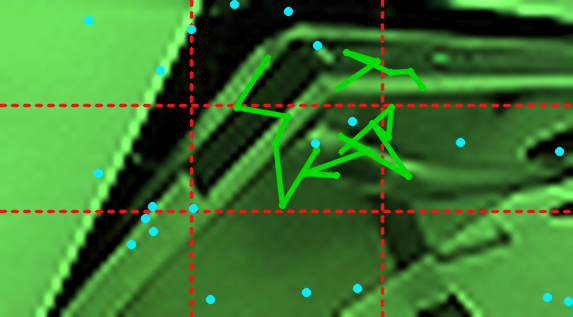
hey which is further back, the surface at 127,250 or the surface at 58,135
surface at 127,250
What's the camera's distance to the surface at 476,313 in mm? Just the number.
1579
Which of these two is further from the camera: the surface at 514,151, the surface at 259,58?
surface at 514,151
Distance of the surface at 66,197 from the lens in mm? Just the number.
501
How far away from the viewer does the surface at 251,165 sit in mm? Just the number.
512
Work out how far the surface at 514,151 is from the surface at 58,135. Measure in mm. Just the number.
441
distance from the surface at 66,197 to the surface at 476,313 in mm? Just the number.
1251
